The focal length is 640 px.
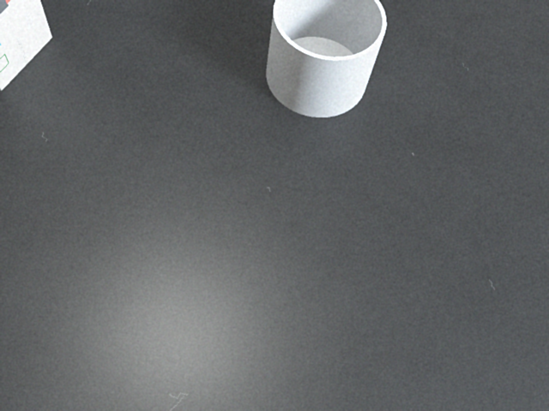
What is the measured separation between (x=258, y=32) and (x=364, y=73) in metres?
0.125

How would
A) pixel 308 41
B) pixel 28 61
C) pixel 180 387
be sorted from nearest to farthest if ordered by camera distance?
pixel 180 387 → pixel 28 61 → pixel 308 41

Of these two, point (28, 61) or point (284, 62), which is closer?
point (284, 62)

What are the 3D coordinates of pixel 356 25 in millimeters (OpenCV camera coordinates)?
(72, -158, 556)

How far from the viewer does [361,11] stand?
541 millimetres

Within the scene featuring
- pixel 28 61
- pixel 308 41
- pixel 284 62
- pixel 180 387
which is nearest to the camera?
pixel 180 387

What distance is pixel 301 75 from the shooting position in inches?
20.07

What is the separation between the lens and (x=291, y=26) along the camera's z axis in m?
0.564

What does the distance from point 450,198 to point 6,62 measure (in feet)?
1.255

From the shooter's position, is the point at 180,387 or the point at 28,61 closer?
the point at 180,387

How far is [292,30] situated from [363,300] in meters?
0.252

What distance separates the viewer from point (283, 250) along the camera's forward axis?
492 millimetres

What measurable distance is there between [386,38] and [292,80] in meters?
0.134

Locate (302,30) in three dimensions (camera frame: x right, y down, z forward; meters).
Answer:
(0.025, -0.159, 0.578)

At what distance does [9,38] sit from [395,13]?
1.151 ft

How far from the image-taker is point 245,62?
573 millimetres

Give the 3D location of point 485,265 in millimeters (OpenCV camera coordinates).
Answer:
(166, 48, 501)

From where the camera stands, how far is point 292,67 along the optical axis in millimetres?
507

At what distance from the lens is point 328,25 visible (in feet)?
1.883

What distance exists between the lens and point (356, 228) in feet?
1.661

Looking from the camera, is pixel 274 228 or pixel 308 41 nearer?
pixel 274 228

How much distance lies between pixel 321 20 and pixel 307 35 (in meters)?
0.022

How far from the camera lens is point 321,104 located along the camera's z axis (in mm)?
536
